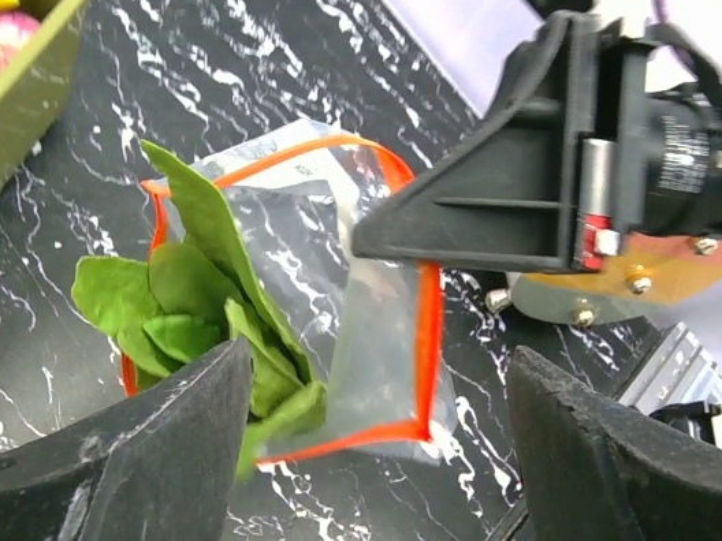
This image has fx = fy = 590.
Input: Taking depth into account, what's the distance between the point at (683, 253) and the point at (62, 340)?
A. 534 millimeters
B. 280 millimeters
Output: A
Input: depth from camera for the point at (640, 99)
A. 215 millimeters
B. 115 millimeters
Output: A
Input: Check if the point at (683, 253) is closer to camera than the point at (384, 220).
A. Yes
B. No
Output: B
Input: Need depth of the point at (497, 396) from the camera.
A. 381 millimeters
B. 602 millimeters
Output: B
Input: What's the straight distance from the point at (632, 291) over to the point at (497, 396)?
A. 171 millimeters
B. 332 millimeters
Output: A
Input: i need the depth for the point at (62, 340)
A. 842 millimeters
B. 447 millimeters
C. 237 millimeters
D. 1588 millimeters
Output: B
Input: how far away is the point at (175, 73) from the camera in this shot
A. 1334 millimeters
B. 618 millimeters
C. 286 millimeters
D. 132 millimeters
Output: B
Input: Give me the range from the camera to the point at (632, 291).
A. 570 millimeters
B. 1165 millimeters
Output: A
